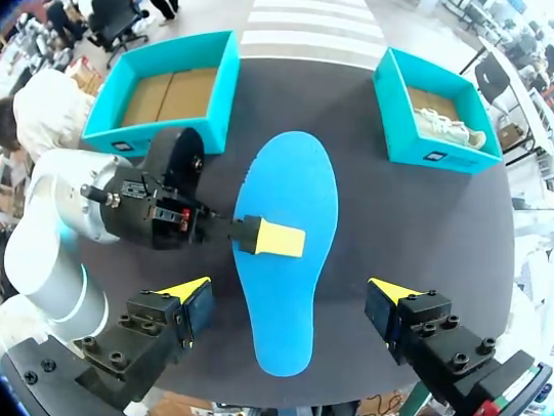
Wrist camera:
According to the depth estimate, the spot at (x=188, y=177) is 18 cm from the camera.
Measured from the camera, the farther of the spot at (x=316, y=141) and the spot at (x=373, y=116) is the spot at (x=373, y=116).
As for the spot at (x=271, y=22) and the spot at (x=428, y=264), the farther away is the spot at (x=271, y=22).
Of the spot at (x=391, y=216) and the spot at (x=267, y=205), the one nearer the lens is the spot at (x=267, y=205).
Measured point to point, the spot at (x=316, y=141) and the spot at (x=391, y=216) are 37 cm apart.
